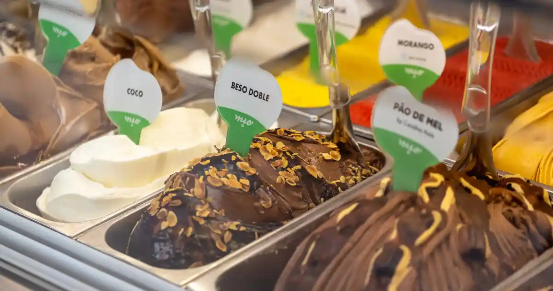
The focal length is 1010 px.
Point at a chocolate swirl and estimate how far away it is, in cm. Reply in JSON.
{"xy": [242, 197], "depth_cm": 91.8}
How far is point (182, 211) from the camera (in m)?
0.905
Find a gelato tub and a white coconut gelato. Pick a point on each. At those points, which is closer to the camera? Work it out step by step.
Gelato tub: pixel (202, 232), depth ≈ 89.8 cm
White coconut gelato: pixel (127, 166), depth ≈ 103.4 cm
Compare the depths: 89.8 < 103.4
Answer: gelato tub
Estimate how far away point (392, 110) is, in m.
0.837
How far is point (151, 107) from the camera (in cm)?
104.3
